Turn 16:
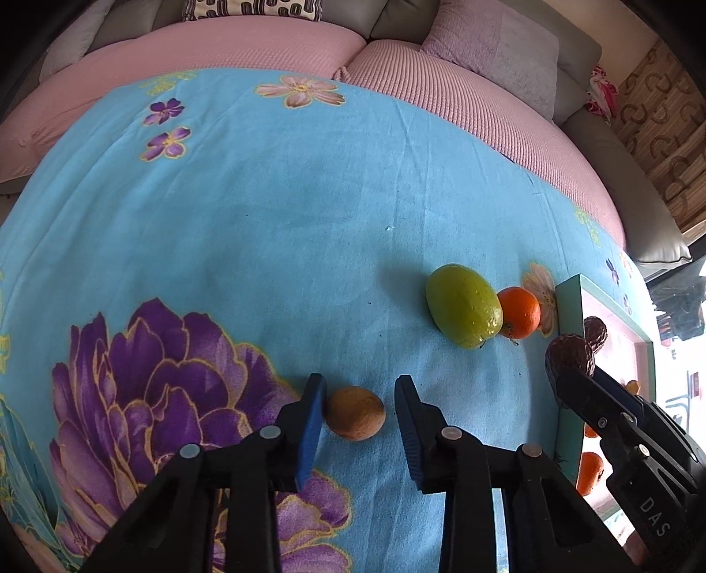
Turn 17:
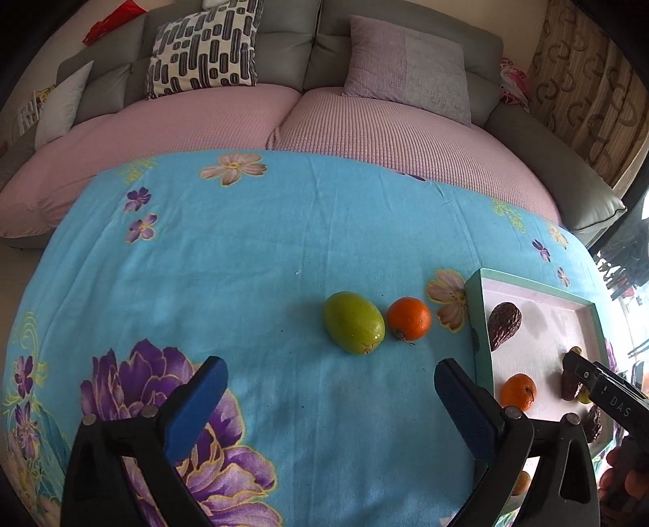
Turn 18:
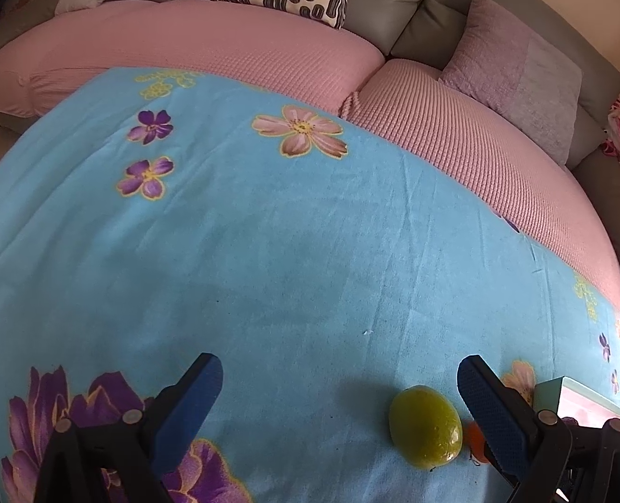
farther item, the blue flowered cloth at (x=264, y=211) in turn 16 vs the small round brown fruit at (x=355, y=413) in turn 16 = the blue flowered cloth
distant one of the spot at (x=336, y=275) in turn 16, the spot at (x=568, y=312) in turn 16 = the spot at (x=568, y=312) in turn 16
